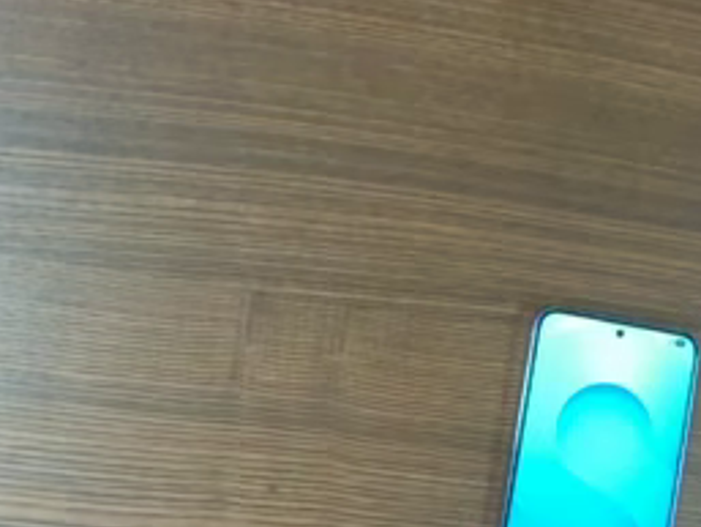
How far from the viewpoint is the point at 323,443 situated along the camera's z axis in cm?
34.2

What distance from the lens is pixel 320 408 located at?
1.126ft

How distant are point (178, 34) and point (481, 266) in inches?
5.80

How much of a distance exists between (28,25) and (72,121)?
0.127 feet

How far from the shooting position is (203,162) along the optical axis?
0.350 m

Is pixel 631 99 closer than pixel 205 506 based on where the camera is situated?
No

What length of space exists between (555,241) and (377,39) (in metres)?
0.107

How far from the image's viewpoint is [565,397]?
344 mm

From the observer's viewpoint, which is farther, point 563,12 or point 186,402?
point 563,12

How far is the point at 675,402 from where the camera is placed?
347 mm

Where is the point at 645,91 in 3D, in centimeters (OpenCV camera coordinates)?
(12.4, -7.1, 37.0)

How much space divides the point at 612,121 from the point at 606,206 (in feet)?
0.116

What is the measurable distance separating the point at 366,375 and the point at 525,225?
89 mm

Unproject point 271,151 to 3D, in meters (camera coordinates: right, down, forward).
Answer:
(-0.030, -0.043, 0.353)

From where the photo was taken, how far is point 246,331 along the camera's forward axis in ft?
1.129

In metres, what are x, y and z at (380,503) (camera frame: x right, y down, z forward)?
(0.012, 0.095, 0.341)

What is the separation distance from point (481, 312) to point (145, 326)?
0.428 ft

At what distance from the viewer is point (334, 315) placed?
0.348 meters

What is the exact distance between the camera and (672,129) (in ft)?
1.211

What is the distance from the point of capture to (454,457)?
34.6cm

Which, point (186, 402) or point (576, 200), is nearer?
point (186, 402)
